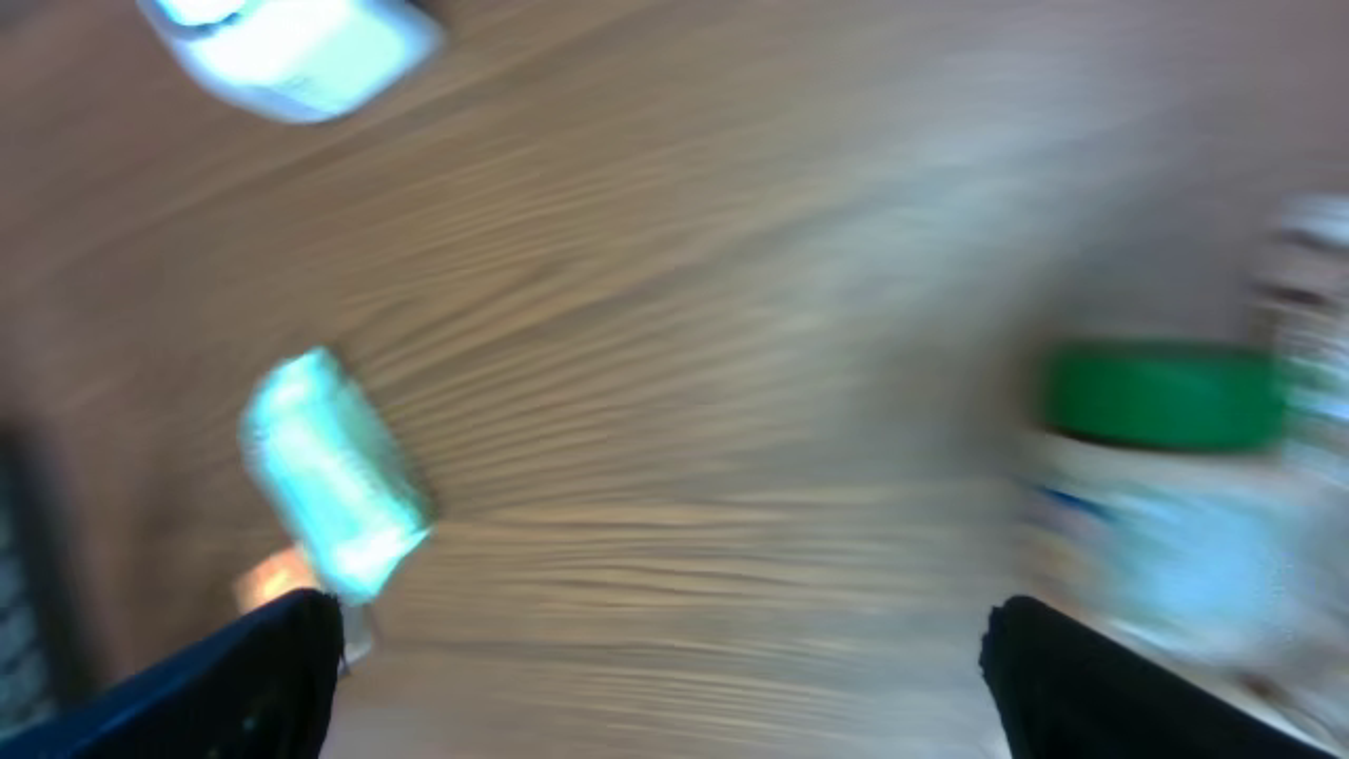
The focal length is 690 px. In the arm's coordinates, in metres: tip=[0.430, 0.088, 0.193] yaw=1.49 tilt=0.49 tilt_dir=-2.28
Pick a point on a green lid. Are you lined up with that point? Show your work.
Green lid: at (1172, 397)
Where the gripper would land: (867, 399)
Gap right in the picture ~ 0.089 m
Gap up in the picture ~ 0.016 m
Picture right, in the arm's axes = (cos(yaw), sin(yaw)) = (cos(1.49), sin(1.49)) = (0.081, 0.997)
Picture up, in the arm's axes = (-sin(yaw), cos(yaw)) = (-0.997, 0.081)
Move = gap right * picture right + gap up * picture up = 0.089 * (0.081, 0.997) + 0.016 * (-0.997, 0.081) = (-0.009, 0.090) m
Goal = tip + move = (0.430, 0.088) + (-0.009, 0.090) = (0.421, 0.178) m
Length of the move = sqrt((-0.009)**2 + 0.090**2) = 0.090 m
Lined up (within 0.02 m)? 0.090 >= 0.02, so no
